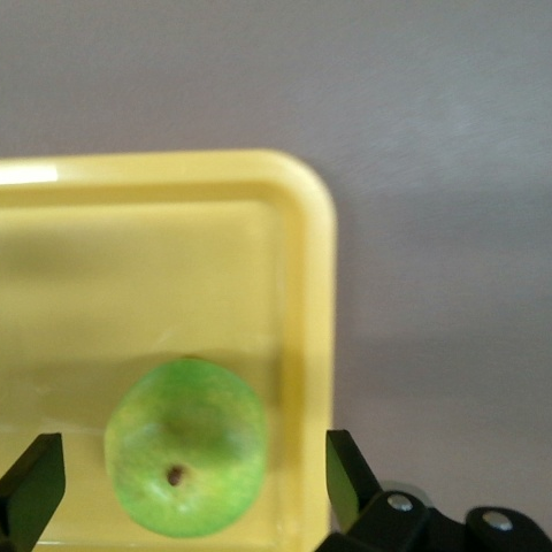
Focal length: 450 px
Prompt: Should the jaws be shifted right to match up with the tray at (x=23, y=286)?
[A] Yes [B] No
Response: B

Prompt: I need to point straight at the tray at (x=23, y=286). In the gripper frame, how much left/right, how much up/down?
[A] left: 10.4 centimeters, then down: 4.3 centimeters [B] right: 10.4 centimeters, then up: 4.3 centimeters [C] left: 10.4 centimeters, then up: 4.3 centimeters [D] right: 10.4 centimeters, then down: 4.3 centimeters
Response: C

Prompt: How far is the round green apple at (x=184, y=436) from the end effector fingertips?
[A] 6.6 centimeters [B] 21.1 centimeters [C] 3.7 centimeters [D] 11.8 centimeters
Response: C

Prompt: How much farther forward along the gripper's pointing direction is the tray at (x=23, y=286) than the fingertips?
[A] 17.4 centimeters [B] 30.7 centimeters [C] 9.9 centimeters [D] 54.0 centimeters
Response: C

